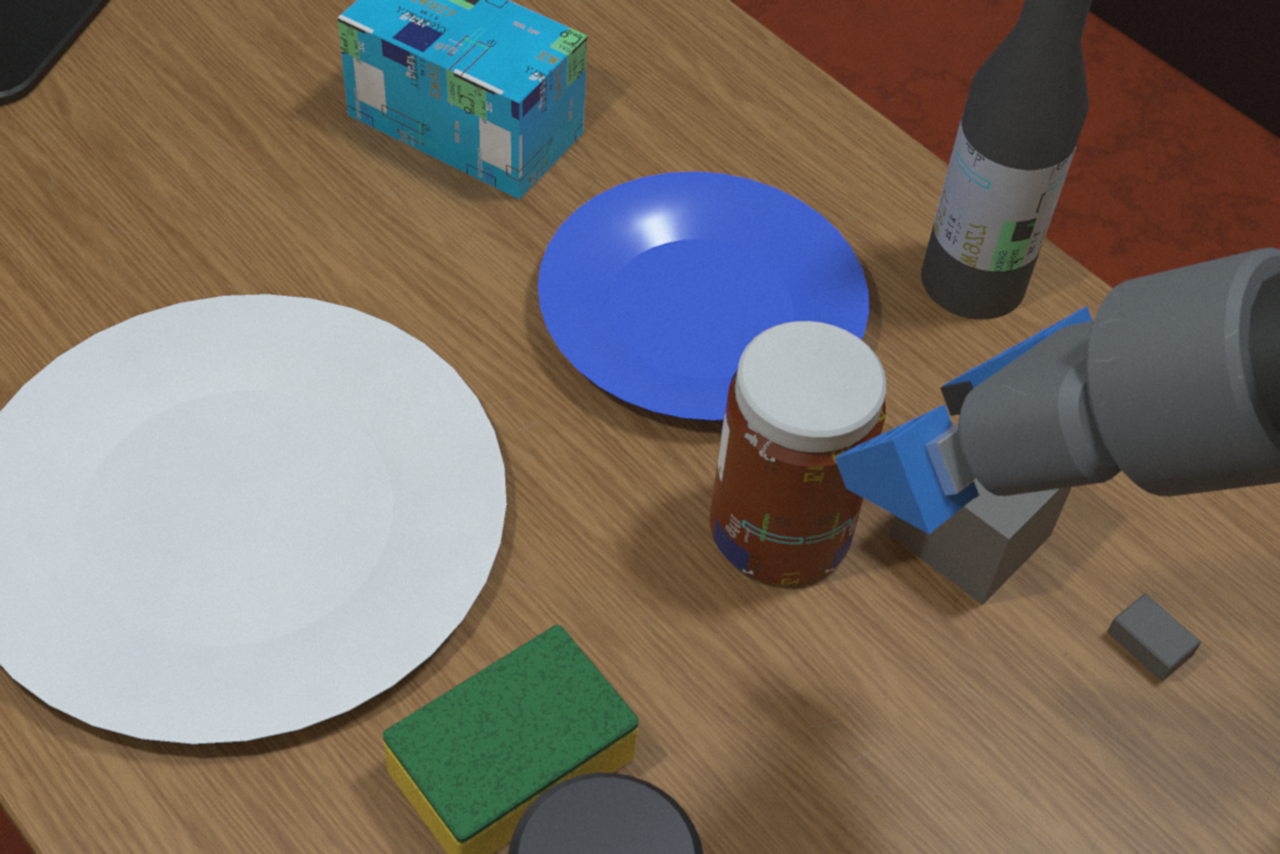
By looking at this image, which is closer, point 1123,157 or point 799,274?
point 799,274

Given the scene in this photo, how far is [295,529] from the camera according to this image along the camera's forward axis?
0.851m

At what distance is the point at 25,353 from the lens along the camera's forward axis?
35.97 inches

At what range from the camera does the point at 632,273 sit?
0.966 metres

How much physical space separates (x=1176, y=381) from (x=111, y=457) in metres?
0.549

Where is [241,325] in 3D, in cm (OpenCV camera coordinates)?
(-21.1, -5.4, 91.6)

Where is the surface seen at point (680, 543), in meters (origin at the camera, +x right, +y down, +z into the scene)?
(0.020, 0.058, 0.862)

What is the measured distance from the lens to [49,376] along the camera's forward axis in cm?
88.6

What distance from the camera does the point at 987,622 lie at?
84.4cm

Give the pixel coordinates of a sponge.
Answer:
(508, 741)

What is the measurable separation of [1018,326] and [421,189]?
349 millimetres

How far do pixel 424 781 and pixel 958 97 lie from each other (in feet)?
5.598

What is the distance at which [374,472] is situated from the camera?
874mm

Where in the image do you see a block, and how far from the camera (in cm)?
[1153,637], 82.6 cm

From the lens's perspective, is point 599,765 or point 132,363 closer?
point 599,765

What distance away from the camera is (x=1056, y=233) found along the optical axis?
6.946 ft

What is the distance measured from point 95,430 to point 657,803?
0.384 m

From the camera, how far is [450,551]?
83.8cm

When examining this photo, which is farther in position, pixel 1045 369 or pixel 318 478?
pixel 318 478
